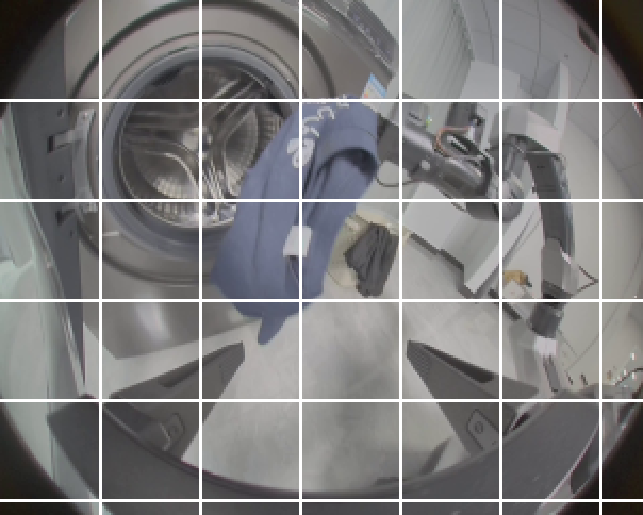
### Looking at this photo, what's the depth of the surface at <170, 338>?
31.6 cm

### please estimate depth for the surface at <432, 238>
209.3 cm

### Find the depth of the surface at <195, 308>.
32.7 cm

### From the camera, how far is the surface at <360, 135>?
12.5 cm

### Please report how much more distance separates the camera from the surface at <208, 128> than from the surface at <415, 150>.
18.7 cm

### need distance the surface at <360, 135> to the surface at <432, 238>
245.9 cm

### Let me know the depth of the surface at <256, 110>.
40.3 cm

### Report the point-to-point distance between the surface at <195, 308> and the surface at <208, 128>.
45.1 cm

